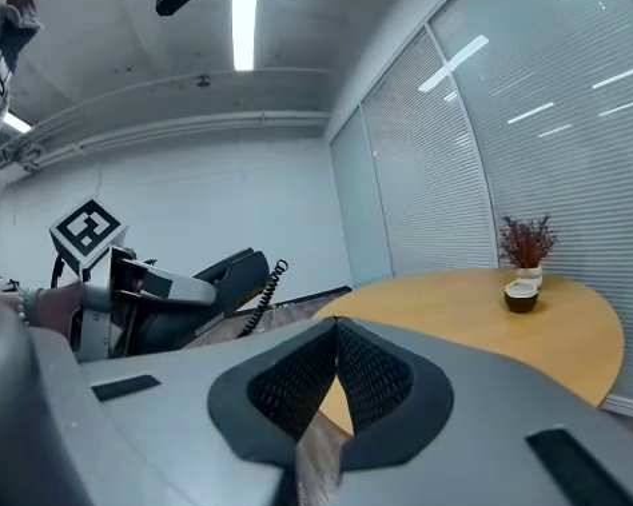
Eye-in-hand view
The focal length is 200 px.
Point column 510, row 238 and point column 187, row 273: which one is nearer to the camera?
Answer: point column 510, row 238
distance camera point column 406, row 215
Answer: around 1.49 meters
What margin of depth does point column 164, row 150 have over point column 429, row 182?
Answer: around 1.24 meters
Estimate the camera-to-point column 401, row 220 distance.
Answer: around 1.57 meters
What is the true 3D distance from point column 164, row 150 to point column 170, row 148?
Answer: around 0.09 meters
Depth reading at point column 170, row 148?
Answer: around 2.43 meters
